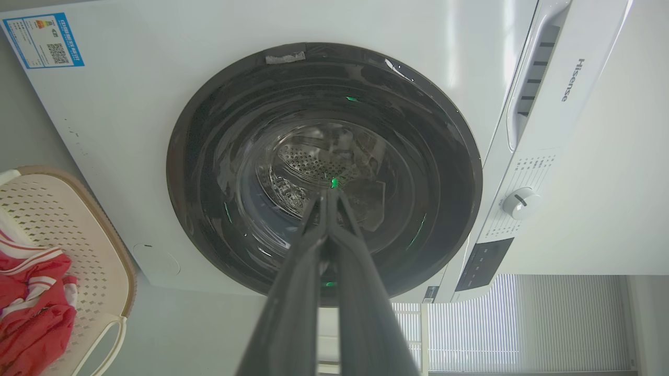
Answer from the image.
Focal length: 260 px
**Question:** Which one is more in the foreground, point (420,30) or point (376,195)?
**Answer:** point (420,30)

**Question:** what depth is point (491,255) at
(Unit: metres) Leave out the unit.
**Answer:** 0.552

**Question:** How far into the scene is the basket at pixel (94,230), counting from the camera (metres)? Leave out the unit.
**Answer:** 0.381

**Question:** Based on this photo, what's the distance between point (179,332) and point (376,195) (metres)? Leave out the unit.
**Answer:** 0.751

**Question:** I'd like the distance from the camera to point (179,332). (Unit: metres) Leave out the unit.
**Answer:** 0.754

